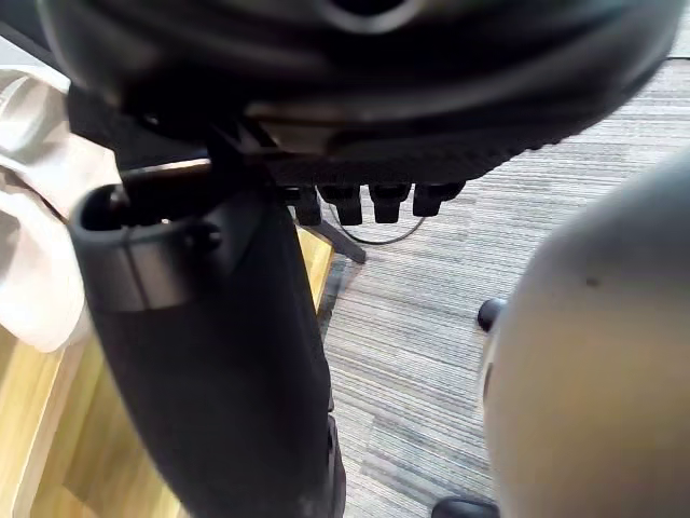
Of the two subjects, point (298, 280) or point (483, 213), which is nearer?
point (298, 280)

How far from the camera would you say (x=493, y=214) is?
1.979ft

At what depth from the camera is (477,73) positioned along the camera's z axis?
0.045m

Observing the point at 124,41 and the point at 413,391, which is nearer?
the point at 124,41

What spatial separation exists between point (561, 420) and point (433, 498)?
1.759ft

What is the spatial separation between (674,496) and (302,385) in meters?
0.102

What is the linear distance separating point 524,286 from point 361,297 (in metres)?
0.566

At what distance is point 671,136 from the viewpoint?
52.8 cm

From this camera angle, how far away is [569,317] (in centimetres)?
8.8

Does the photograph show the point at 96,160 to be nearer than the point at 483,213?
Yes

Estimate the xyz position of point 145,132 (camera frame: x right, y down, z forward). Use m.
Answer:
(-0.032, -0.020, 0.050)

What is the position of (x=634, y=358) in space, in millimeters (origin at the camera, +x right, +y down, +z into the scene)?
(88, 29, 101)

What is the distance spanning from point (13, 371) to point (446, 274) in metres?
0.580

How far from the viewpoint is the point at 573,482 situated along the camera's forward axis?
101mm

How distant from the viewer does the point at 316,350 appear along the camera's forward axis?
6.8cm

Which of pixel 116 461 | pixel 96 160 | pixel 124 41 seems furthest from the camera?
pixel 116 461

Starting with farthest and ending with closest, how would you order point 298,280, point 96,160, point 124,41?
point 96,160 → point 298,280 → point 124,41

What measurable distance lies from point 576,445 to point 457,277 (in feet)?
1.684

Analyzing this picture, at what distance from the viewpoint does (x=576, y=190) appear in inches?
22.10

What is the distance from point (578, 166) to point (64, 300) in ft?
2.336

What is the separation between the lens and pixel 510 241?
0.581 m

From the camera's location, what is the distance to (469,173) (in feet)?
0.211

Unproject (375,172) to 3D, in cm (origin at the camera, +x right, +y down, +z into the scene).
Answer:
(0.5, -1.8, 6.5)
